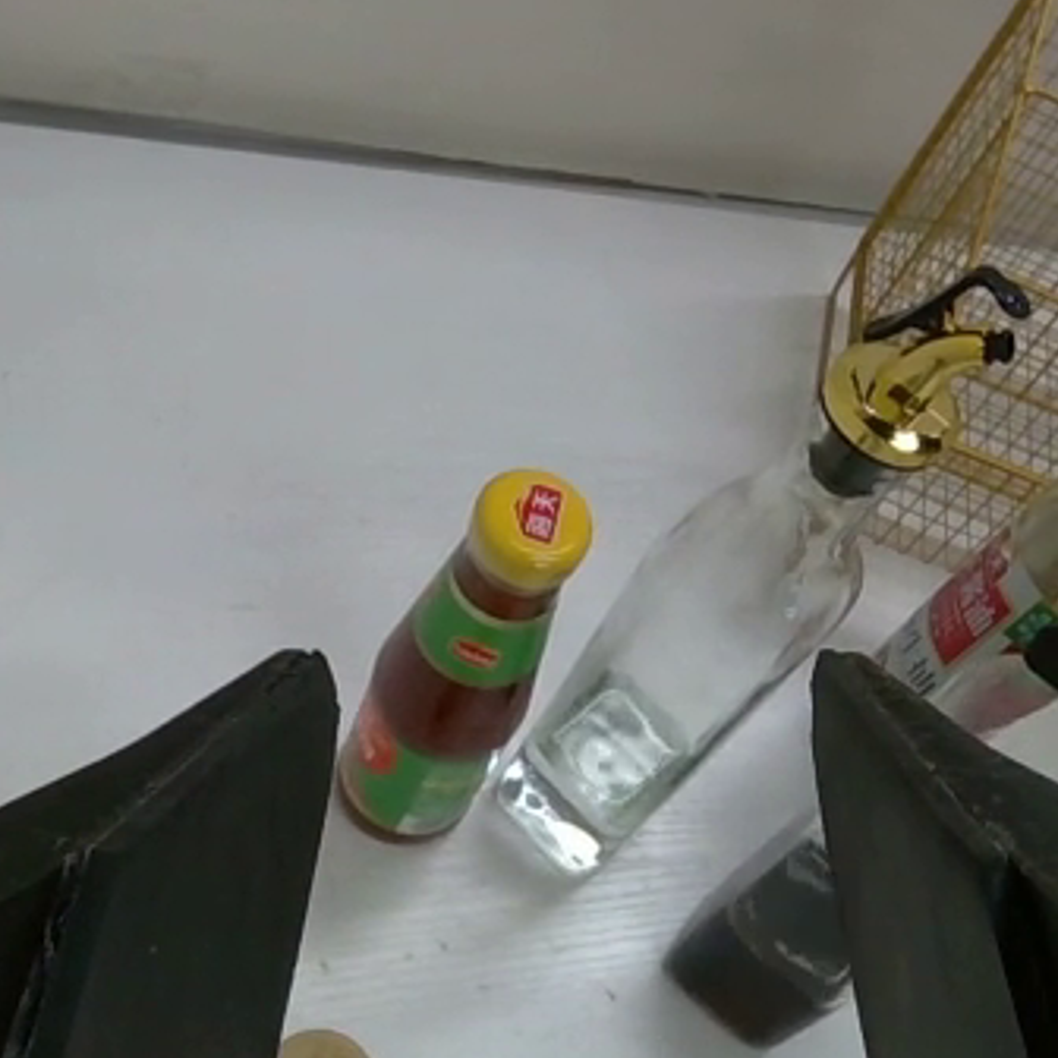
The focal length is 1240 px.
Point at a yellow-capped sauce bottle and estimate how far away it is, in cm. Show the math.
Position in the image: (455, 672)
Opposite edges: (401, 623), (530, 688)
Span in pixels = √((530 − 401)² + (688 − 623)²) = 144 px
Actual span ≈ 4.4 cm
Depth = focal length × actual span ÷ span in pixels = 1240 × 4.4 ÷ 144 = 37.9 cm
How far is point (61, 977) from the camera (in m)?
0.076
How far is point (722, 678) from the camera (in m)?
0.373
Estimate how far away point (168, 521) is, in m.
0.506
